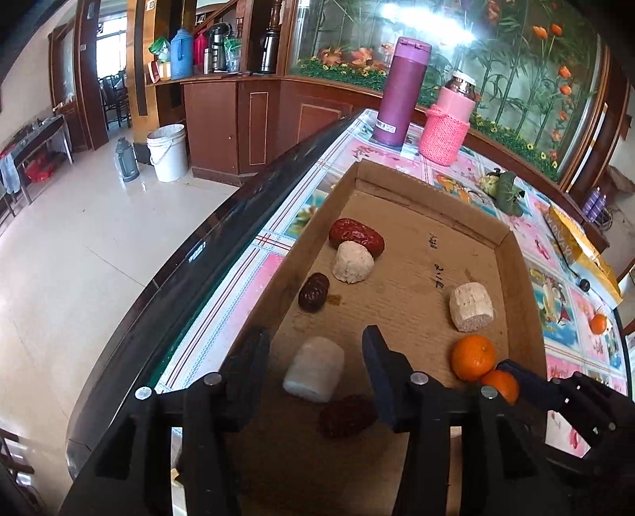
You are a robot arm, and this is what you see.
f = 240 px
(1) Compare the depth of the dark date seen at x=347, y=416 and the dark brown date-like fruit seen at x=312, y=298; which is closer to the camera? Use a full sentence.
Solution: Checking the dark date seen at x=347, y=416 against the dark brown date-like fruit seen at x=312, y=298, the one with less depth is the dark date.
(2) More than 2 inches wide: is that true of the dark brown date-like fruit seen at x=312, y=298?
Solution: No.
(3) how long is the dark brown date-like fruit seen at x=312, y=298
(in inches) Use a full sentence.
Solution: Judging from the image, the dark brown date-like fruit seen at x=312, y=298 is about 1.0 inches long.
